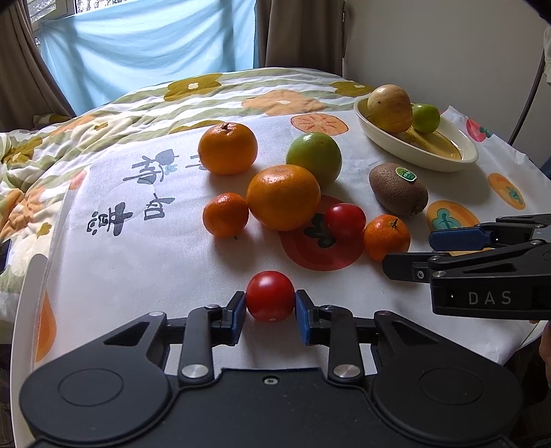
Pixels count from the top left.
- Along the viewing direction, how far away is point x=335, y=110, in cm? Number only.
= 81.7
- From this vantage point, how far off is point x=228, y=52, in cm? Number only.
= 125.3
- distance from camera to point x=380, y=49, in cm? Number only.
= 95.7
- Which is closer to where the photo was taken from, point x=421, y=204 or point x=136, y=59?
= point x=421, y=204
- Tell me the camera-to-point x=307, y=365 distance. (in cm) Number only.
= 14.3
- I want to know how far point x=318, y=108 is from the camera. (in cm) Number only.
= 81.8
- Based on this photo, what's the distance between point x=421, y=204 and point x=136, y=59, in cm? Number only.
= 161.2
